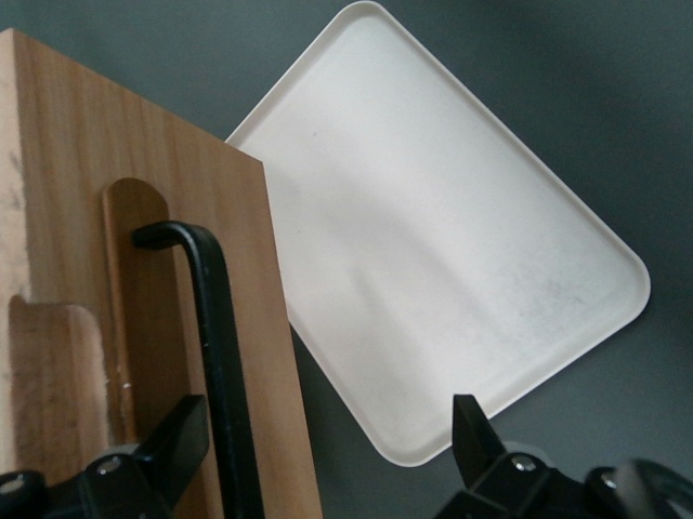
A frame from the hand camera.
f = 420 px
Q: I'd like to know the width of the white tray. Give it in metres.
A: 0.272 m.
Q: How long is the white tray from one end to the other (metres)?
A: 0.386 m.
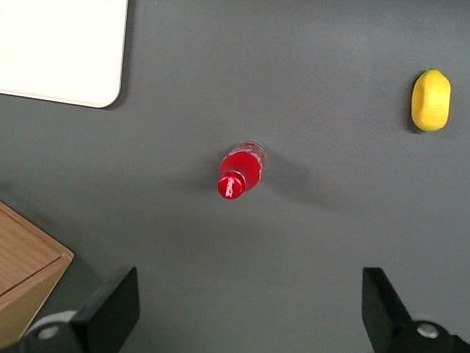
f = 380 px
Q: I'd like to know the width of the yellow lemon. Give it in metres.
A: 0.050 m.
Q: How long is the yellow lemon from one end to the other (metres)?
A: 0.087 m.
